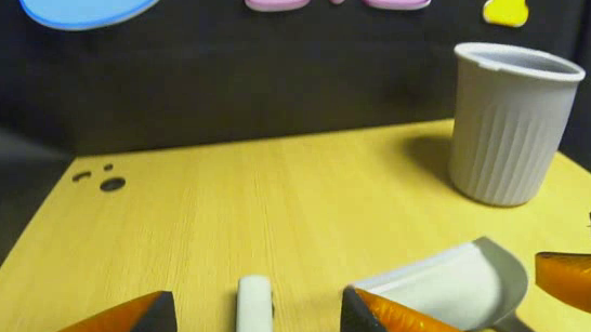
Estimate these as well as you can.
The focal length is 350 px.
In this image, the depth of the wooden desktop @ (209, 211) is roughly 54 cm.
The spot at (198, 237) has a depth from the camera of 48 cm.
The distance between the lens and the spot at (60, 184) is 60 cm.
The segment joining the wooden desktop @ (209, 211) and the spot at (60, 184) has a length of 35 cm.
